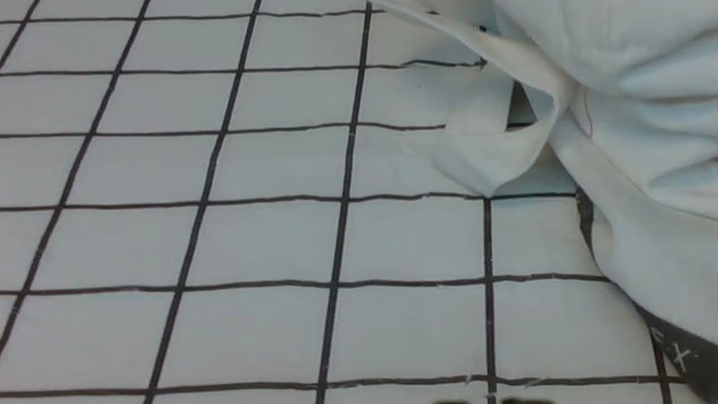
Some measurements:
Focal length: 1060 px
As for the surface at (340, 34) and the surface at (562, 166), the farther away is the surface at (340, 34).
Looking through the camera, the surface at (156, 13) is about 0.456m away.
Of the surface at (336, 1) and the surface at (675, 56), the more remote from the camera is the surface at (336, 1).
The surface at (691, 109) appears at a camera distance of 0.305m.
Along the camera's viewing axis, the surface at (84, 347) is 0.320m out.
